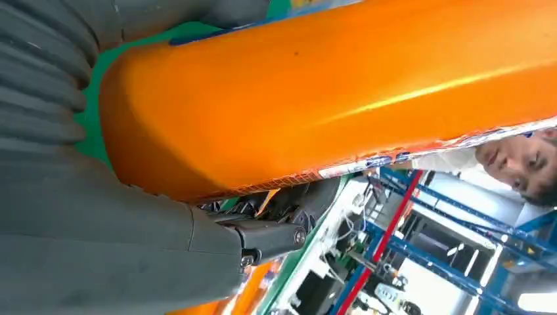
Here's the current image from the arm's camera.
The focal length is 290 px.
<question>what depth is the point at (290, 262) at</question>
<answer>76.9 cm</answer>
